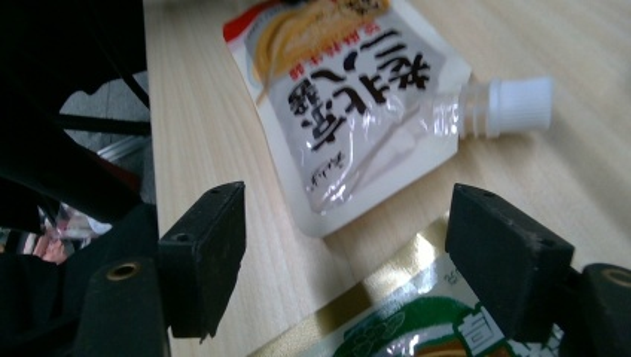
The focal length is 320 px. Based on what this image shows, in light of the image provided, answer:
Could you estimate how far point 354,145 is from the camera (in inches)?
5.02

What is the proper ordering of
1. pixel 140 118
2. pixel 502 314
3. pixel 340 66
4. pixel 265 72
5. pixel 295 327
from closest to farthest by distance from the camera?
1. pixel 502 314
2. pixel 295 327
3. pixel 340 66
4. pixel 265 72
5. pixel 140 118

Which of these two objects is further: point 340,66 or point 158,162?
point 158,162

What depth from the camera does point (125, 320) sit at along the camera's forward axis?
0.05 metres

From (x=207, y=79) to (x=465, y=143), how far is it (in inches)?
5.97

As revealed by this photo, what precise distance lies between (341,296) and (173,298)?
0.07 meters

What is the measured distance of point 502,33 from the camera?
14.4cm

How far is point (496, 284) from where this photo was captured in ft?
0.23

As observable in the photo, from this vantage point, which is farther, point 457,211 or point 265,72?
point 265,72

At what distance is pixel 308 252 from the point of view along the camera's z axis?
130 mm

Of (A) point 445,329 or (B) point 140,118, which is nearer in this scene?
(A) point 445,329

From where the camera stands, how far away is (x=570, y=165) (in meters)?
0.11

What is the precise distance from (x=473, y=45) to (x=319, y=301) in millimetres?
130

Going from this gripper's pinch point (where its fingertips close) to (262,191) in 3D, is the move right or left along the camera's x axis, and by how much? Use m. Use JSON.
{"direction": "left", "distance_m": 0.033}

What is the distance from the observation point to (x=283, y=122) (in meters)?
0.15

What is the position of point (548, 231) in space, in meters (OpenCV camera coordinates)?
(0.047, 0.011, 0.065)

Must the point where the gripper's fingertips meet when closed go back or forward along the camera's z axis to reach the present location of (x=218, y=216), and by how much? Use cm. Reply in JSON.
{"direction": "back", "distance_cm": 3.9}

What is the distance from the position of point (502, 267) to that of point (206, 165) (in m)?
0.14

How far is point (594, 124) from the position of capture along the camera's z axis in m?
0.12

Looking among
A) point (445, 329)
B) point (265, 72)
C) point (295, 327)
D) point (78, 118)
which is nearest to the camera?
point (445, 329)

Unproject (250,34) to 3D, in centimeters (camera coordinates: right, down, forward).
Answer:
(-3.7, -8.2, 18.4)

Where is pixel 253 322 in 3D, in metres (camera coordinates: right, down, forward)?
(-0.024, 0.056, 0.125)

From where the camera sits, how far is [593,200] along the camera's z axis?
10.6cm

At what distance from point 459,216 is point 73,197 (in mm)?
383

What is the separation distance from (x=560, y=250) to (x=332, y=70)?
10.9 cm

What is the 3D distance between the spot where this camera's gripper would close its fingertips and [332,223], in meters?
0.02

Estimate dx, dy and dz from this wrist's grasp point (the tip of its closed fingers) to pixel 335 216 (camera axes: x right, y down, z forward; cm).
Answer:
(-0.1, 0.9, 1.7)
